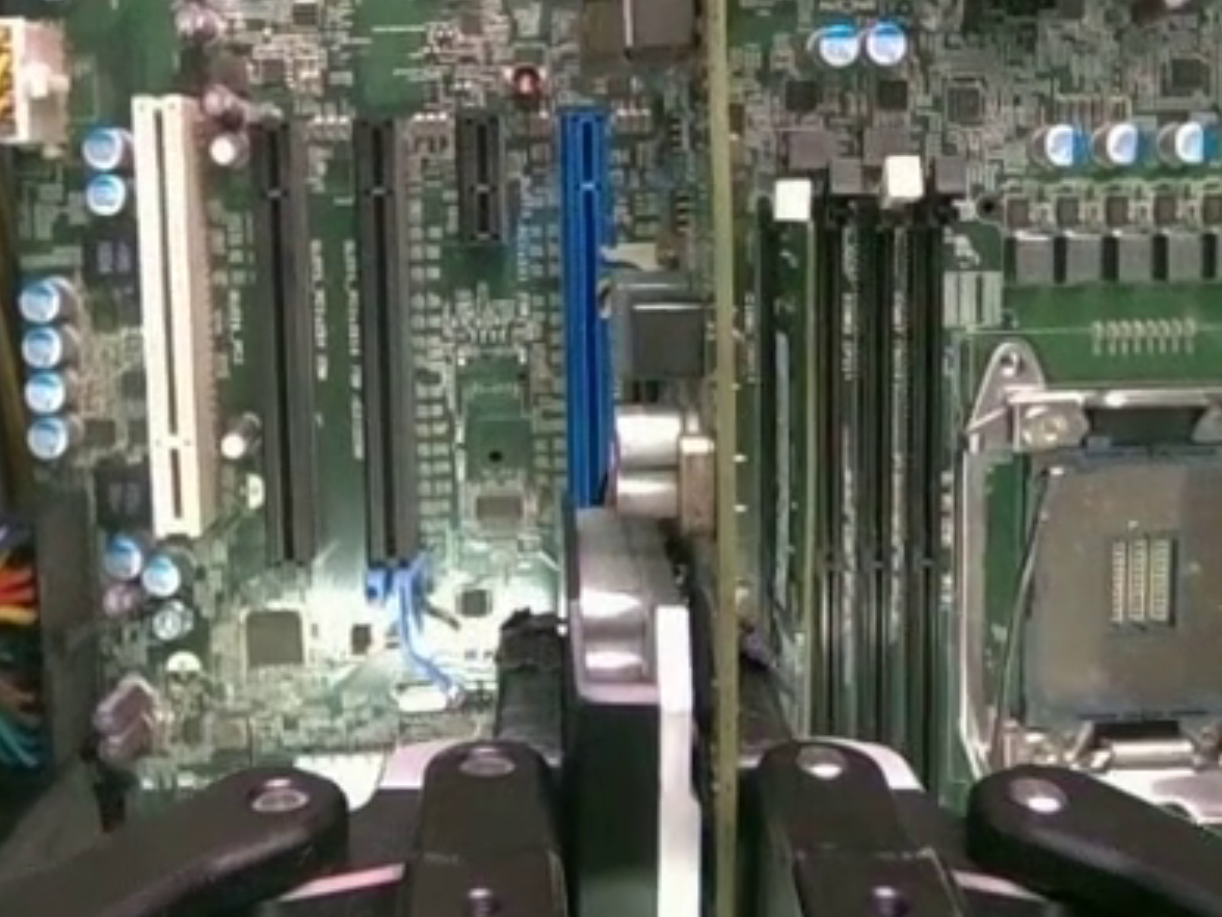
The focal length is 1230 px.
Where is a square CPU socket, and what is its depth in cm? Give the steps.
Location: (1145, 581)
Endpoints: (1140, 719), (1151, 451)
Size in pixels = √((1151 - 1140)² + (719 - 451)²) = 268 px
True size ≈ 5.8 cm
Distance = focal length × true size / size in pixels = 1230 × 5.8 / 268 = 26.6 cm
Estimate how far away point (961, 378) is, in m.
0.254
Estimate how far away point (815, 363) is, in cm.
25.1
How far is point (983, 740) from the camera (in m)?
0.258
